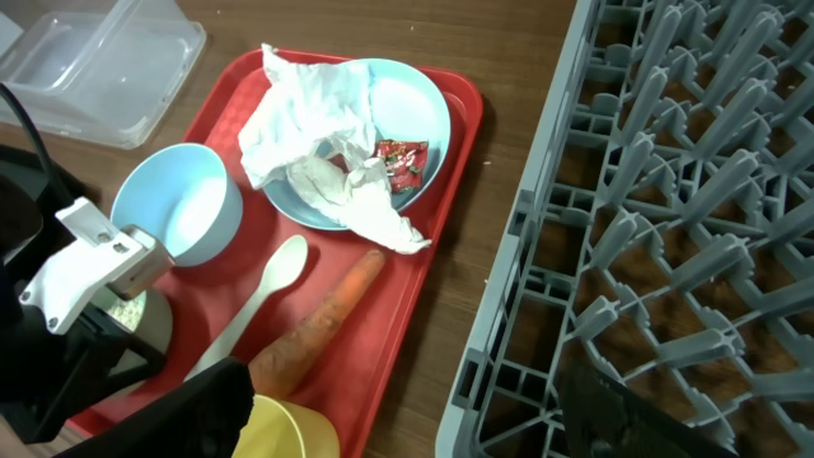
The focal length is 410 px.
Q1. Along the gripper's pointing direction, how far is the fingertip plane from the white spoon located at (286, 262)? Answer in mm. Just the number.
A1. 236

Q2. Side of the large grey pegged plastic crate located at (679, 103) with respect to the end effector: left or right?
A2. right

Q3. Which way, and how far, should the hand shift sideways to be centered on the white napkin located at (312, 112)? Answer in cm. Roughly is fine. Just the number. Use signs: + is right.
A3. -9

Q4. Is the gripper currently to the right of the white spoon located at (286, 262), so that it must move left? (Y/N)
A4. Y

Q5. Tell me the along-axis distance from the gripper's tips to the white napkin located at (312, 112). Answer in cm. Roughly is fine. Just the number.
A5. 32

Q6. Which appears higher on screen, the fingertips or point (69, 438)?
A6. the fingertips

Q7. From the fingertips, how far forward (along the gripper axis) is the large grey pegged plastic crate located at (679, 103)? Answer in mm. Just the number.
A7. 251

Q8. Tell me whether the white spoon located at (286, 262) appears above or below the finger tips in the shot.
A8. above

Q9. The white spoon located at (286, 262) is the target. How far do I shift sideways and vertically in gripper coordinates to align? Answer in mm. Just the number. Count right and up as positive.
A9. [-101, -102]

